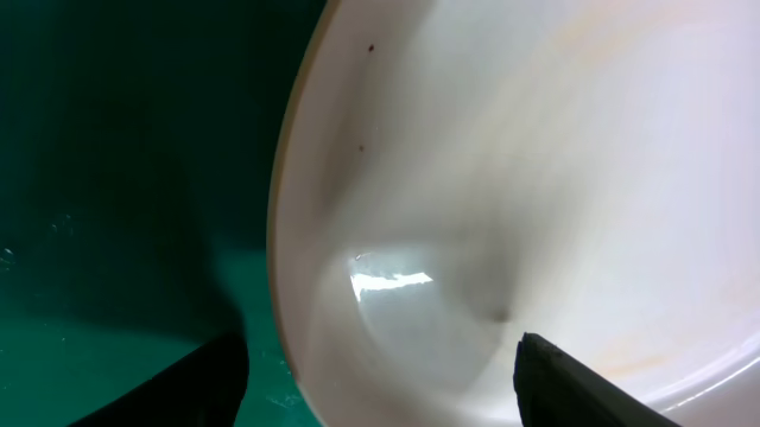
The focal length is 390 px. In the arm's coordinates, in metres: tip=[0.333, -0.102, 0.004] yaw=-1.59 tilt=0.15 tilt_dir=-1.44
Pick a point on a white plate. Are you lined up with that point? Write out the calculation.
White plate: at (515, 193)
Where the gripper would land: (376, 345)
Gap right in the picture ≈ 0.034 m
Gap up in the picture ≈ 0.037 m
Picture right, in the arm's axes = (cos(yaw), sin(yaw)) = (cos(-1.59), sin(-1.59)) = (-0.019, -1.000)
Picture up, in the arm's axes = (-sin(yaw), cos(yaw)) = (1.000, -0.019)
Move = gap right * picture right + gap up * picture up = 0.034 * (-0.019, -1.000) + 0.037 * (1.000, -0.019) = (0.036, -0.035) m
Target = tip + move = (0.333, -0.102) + (0.036, -0.035) = (0.369, -0.137) m
Distance to move = sqrt(0.036^2 + (-0.035)^2) = 0.050 m
Lined up (within 0.02 m)? 0.050 >= 0.02, so no
